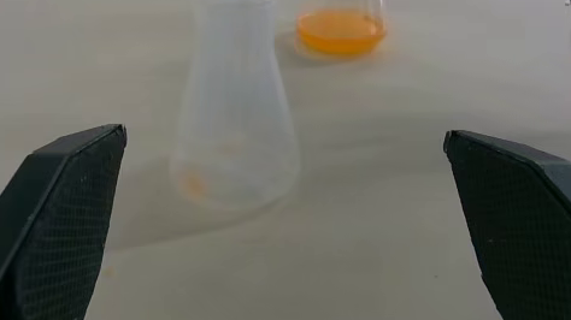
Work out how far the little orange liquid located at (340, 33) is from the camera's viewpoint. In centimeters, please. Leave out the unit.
44.4
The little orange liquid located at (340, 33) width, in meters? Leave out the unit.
0.043
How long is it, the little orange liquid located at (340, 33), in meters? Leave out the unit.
0.083
